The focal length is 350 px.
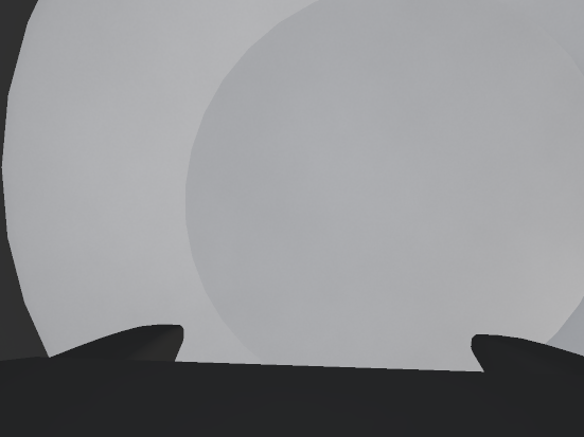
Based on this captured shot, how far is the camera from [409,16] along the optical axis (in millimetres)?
110

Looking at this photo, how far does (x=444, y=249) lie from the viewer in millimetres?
120

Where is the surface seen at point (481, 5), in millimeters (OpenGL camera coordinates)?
(59, 66, -109)

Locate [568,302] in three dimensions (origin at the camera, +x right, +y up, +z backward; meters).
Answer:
(0.096, -0.029, -0.122)

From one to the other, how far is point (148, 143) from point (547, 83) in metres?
0.129

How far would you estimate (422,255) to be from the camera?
4.73 inches

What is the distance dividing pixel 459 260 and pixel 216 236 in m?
0.084

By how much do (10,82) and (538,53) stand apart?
0.571 feet

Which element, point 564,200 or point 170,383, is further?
point 564,200

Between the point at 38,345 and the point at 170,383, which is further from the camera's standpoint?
the point at 38,345

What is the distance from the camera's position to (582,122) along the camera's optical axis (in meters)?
0.113

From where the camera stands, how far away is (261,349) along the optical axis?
0.126 m

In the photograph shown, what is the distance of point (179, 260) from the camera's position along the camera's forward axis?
120 mm

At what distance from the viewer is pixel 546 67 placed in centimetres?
11.1

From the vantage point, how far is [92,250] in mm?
113

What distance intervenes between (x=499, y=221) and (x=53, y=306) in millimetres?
150
